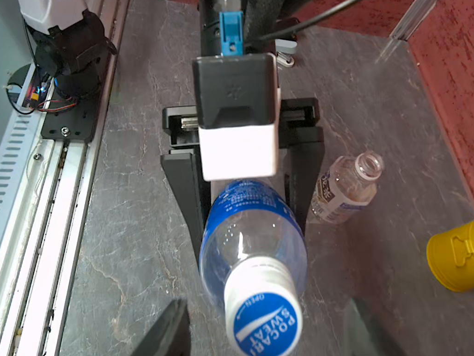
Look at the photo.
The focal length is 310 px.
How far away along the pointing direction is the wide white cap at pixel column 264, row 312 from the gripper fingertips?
The wide white cap at pixel column 264, row 312 is 1.2 cm ahead.
